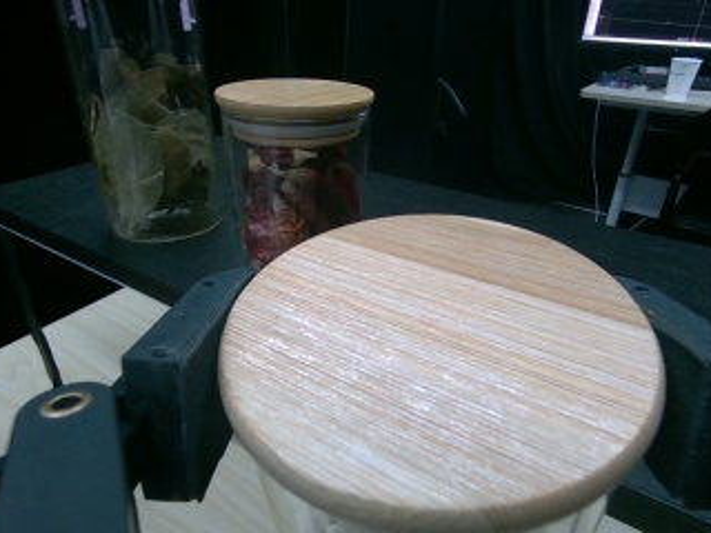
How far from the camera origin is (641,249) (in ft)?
0.891

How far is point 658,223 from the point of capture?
1462 millimetres

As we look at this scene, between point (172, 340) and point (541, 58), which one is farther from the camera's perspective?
point (541, 58)

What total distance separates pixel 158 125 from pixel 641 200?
1.979 meters

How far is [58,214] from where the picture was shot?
30.3 centimetres

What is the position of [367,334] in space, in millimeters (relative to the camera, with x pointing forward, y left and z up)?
(64, -2, -9)

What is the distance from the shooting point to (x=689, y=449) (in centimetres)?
6.4

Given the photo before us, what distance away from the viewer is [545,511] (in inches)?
1.76

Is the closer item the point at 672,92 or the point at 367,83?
the point at 672,92

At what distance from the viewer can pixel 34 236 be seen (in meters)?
0.297

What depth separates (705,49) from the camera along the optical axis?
58.78 inches

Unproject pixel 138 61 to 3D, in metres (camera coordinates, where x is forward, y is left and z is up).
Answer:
(0.233, 0.103, 0.098)

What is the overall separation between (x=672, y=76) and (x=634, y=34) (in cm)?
32.8

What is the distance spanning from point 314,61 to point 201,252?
5.462 ft

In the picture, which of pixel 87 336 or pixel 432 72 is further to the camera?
pixel 432 72

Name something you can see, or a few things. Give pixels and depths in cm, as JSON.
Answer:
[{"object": "lid", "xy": [441, 356], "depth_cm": 6.0}]

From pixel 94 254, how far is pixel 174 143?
75 millimetres

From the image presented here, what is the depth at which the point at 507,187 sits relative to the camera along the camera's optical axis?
2317mm
